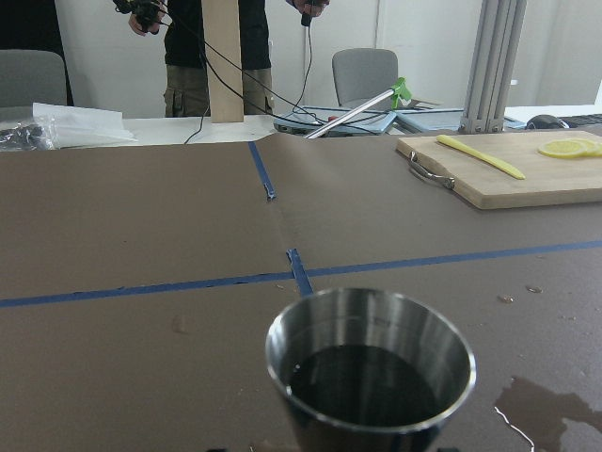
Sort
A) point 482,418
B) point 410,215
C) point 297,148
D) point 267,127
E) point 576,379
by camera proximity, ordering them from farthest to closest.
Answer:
point 267,127 → point 297,148 → point 410,215 → point 576,379 → point 482,418

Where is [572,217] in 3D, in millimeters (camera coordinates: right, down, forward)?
(280, -12, 451)

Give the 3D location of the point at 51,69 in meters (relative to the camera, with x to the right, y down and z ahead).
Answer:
(-1.140, -0.725, 1.985)

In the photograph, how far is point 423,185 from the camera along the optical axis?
0.532 meters

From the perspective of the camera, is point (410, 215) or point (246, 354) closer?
point (246, 354)

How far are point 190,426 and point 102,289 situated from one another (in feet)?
0.499

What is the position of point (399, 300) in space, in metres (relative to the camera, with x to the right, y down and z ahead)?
(0.034, 0.025, 0.152)

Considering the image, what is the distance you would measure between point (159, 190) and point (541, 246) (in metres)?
0.401

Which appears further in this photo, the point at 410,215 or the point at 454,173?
the point at 454,173

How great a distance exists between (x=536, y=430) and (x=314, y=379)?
14.1 cm

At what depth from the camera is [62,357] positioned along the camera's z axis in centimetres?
26.5

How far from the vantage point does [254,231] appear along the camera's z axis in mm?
418

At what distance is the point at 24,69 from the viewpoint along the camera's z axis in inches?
77.11

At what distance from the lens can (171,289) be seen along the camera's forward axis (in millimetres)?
330

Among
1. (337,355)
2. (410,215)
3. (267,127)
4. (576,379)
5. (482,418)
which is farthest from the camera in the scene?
(267,127)

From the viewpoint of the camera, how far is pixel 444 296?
0.325 meters

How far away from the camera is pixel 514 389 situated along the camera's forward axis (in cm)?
24.4

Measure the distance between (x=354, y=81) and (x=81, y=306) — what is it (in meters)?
2.104

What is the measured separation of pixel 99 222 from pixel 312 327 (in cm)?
34.7

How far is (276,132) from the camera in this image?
3.902 ft

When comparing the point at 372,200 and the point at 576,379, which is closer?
the point at 576,379

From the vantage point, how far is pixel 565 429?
0.221 metres

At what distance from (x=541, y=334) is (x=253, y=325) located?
0.190m
